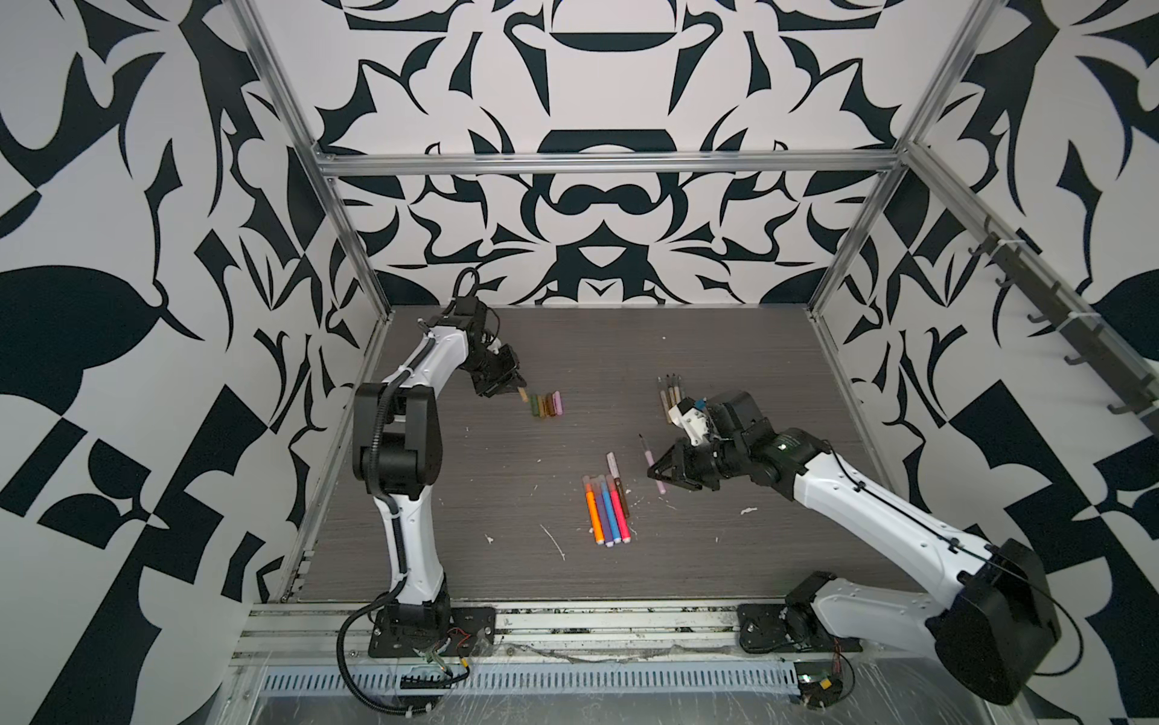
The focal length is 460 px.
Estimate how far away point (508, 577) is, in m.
0.811
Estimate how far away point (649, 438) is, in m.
0.979
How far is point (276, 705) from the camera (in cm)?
69.2
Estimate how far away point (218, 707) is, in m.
0.695
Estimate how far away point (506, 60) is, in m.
0.813
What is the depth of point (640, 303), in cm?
126.7
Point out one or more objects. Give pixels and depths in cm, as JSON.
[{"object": "grey hook rack", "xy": [1098, 351], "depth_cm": 55.8}, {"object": "white slotted cable duct", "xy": [721, 678], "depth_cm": 71.3}, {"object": "aluminium frame crossbar", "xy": [523, 162], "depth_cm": 97.2}]
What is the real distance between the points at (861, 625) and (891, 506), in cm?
19.7
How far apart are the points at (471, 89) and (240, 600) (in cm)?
97.3
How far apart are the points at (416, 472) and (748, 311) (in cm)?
100.8
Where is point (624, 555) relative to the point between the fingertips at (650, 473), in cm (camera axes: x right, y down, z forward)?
-4.0, 16.2, 5.2
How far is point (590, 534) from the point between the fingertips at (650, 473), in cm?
18.2
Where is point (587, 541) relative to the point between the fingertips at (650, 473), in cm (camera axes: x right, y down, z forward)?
-10.8, 14.2, 6.4
